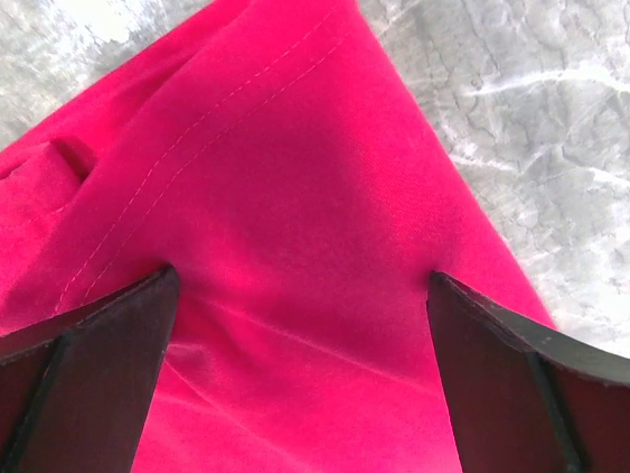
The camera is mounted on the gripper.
Quick one: pixel (602, 415) nearer the lens than pixel (431, 350)? (Y/N)
Answer:
Y
Please identify which of pixel (536, 242) and pixel (8, 294) is nearest the camera.
Answer:
pixel (8, 294)
Given 9 centimeters, is pixel (481, 116) nearer the camera than that? (Y/N)
Answer:
N
